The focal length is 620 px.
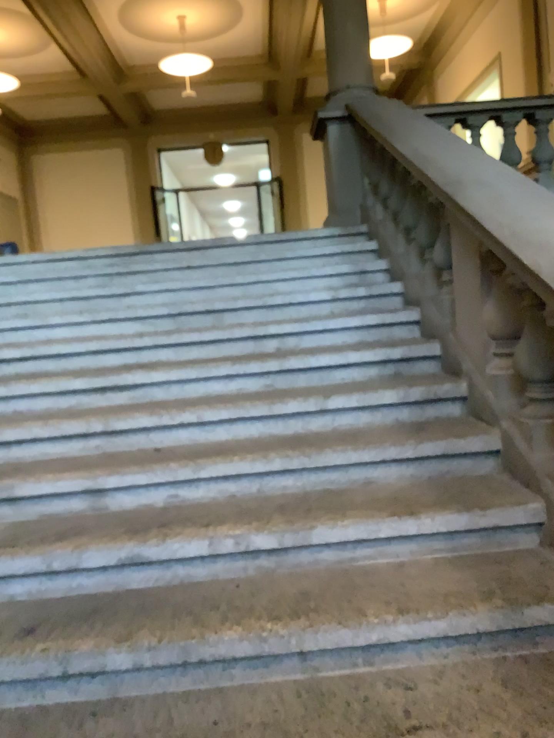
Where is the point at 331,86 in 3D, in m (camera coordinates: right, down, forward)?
(0.42, -2.06, 4.66)

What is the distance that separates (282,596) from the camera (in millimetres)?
1773

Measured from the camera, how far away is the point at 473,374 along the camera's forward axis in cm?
252

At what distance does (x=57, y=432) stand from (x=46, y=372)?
55cm

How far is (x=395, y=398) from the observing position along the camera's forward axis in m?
2.66

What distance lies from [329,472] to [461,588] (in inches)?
25.5

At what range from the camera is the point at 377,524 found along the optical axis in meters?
1.94

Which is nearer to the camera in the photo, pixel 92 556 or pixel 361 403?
pixel 92 556

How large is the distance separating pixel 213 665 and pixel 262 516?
20.6 inches

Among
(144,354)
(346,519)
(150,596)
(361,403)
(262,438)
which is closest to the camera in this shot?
(150,596)

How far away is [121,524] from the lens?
207cm

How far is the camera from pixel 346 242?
169 inches

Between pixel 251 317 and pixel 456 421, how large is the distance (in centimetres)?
137

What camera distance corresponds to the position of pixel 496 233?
197cm

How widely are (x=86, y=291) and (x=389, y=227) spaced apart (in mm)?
1977

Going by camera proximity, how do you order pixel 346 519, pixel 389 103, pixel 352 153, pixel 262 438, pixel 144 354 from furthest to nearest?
pixel 352 153 → pixel 389 103 → pixel 144 354 → pixel 262 438 → pixel 346 519

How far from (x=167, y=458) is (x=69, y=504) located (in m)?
0.39

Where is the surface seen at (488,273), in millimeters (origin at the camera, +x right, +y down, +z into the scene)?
(809, -333, 2373)

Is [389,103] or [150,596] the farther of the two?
[389,103]

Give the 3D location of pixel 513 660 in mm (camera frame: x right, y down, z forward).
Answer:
(616, 776, 1610)

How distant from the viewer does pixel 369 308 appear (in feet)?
11.3

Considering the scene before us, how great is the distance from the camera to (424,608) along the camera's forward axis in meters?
1.65

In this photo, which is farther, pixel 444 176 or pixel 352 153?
pixel 352 153
